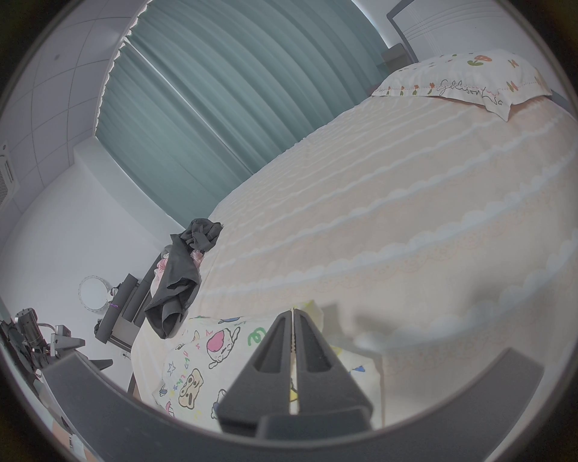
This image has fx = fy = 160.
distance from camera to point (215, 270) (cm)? 37.7
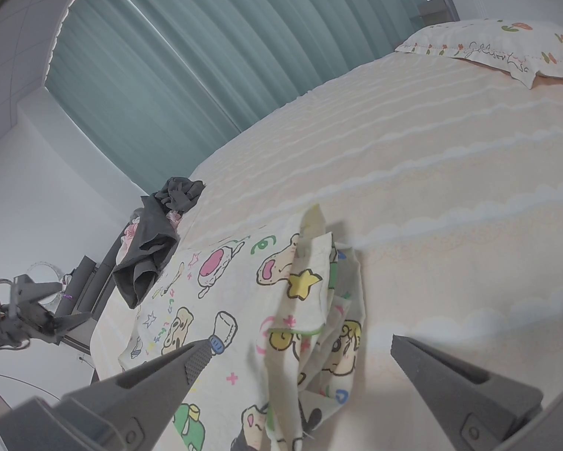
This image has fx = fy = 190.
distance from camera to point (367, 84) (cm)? 46.5
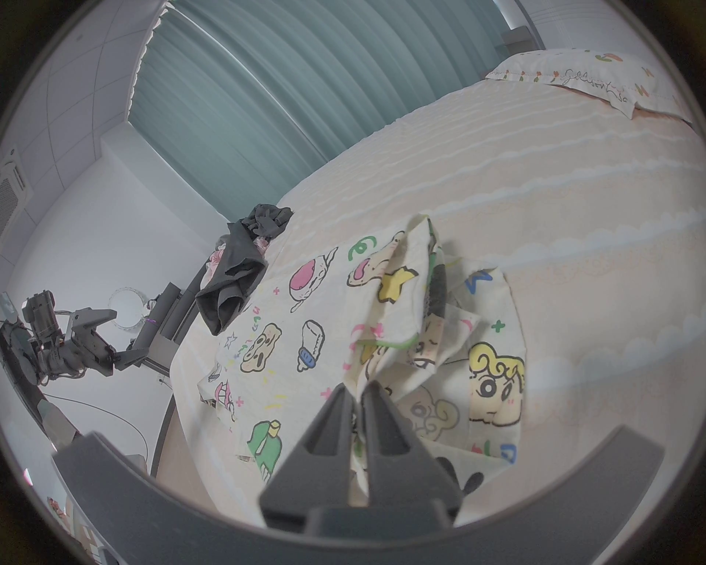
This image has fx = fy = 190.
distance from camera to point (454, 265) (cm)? 10.6
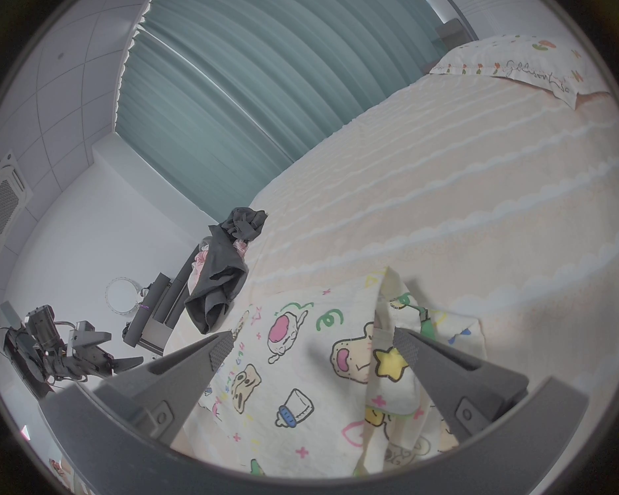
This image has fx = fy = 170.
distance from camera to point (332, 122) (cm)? 118.1
